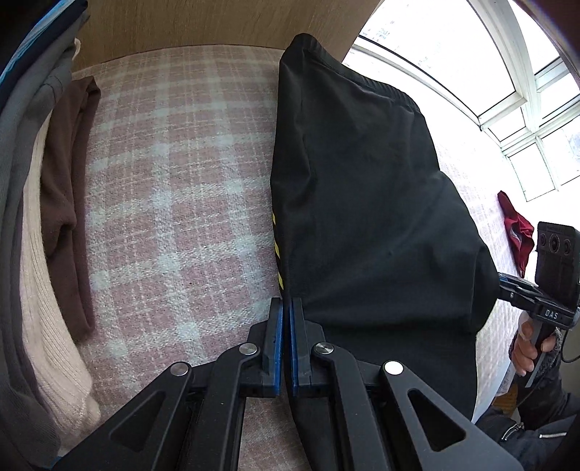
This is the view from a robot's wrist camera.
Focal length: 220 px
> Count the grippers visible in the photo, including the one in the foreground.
Two grippers
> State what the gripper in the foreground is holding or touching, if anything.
The foreground gripper's closed fingers are at the edge of a dark cloth and seem to be touching or pinching it.
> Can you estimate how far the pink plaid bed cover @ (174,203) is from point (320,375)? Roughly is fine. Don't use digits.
Twelve centimetres
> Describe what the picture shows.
A dark piece of cloth lies on a pink and grey plaid surface, with a black gripper in the foreground, a second gripper at the cloth's right side, and more fabric along the left edge.
